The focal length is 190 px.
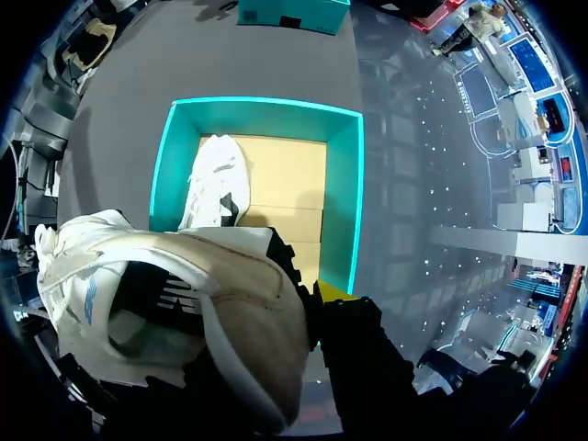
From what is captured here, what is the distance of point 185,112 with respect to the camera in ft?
0.83

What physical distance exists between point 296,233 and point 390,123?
36.9 centimetres

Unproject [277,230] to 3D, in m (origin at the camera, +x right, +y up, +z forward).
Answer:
(-0.042, -0.036, 0.381)

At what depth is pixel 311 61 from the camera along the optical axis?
401 mm

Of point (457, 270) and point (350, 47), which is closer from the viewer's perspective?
point (350, 47)

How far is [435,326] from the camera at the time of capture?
47.3 cm

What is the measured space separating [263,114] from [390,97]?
0.38 metres

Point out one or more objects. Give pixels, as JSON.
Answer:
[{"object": "shoe", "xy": [175, 294]}]

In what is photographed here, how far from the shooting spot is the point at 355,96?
0.42 meters

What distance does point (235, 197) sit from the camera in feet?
1.04

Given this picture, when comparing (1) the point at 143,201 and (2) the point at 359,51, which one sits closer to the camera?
(1) the point at 143,201

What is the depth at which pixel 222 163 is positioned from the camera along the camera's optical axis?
0.989 feet

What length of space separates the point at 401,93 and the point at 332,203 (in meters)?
0.43

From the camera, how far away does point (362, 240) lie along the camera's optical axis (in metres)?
0.42

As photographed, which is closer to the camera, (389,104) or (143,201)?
(143,201)

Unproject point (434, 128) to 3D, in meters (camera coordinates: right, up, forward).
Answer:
(0.424, 0.261, 0.459)

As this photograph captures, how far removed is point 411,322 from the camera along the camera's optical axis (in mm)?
449

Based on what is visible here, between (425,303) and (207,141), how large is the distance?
2.321ft
